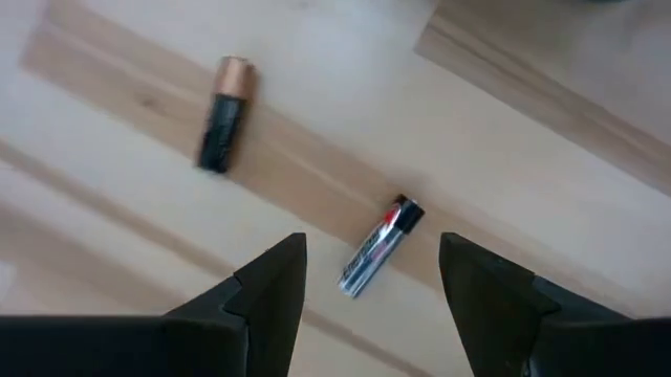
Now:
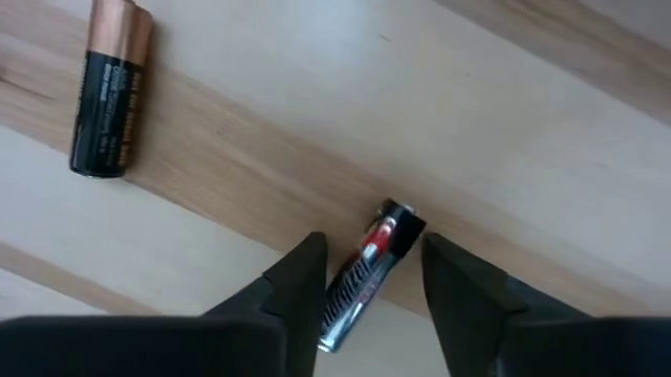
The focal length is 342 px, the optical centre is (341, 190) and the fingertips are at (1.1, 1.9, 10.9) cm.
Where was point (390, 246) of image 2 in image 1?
[398, 225]
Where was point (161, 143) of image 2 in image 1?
[251, 153]
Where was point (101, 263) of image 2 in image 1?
[206, 235]
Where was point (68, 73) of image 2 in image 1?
[197, 105]
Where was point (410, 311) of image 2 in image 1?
[411, 276]
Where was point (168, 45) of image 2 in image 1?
[263, 89]
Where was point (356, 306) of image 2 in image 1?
[372, 265]
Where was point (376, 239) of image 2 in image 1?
[392, 218]
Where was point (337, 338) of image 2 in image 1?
[357, 288]
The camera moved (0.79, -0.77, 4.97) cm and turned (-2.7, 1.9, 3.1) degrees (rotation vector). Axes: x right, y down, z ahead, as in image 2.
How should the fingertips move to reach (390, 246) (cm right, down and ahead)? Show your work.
Same point in image 1: (398, 225)
Lens distortion: small
Corrected for the turn = (398, 225) rotated by (2.7, -1.9, -3.1) degrees = (388, 206)
Disparity in y = 206 - 246 = -40 px
Pixels from centre = 206 - 190 = 16 px
Depth = (focal length · move down - pixels from centre · move ahead) / disparity = (342 · (-0.77) - 16 · 4.97) / (-40) = (-263.34 - 79.52) / (-40) = -342.86 / (-40) = 8.6 cm
Right of the camera = (x - centre x) · depth / focal length = (390 - 341) · 8.6 / 342 = 1.2 cm
Down from the camera = (y - centre y) · depth / focal length = (246 - 190) · 8.6 / 342 = 1.4 cm
From the fingertips = (right, down, depth) - fingertips = (1.2, 1.4, 8.6) - (1.1, 1.9, 10.9) = (0.1, -0.5, -2.3) cm
Is that point where the fingertips would close? maybe
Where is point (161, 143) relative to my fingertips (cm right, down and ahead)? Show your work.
Same point in image 1: (251, 153)
Lens distortion: small
Corrected for the turn = (251, 153) rotated by (2.7, -1.9, -3.1) degrees = (236, 141)
Disparity in x = 236 - 161 = 75 px
Pixels from centre = 236 - 341 = -105 px
Depth = (focal length · move right - pixels from centre · move ahead) / disparity = (342 · 0.79 - (-105) · 4.97) / 75 = (270.18 - (-521.85)) / 75 = 792.03 / 75 = 10.6 cm
Right of the camera = (x - centre x) · depth / focal length = (161 - 341) · 10.6 / 342 = -5.6 cm
Down from the camera = (y - centre y) · depth / focal length = (143 - 190) · 10.6 / 342 = -1.5 cm
From the fingertips = (right, down, depth) - fingertips = (-5.6, -1.5, 10.6) - (1.1, 1.9, 10.9) = (-6.7, -3.4, -0.3) cm
Is that point where the fingertips would close? no
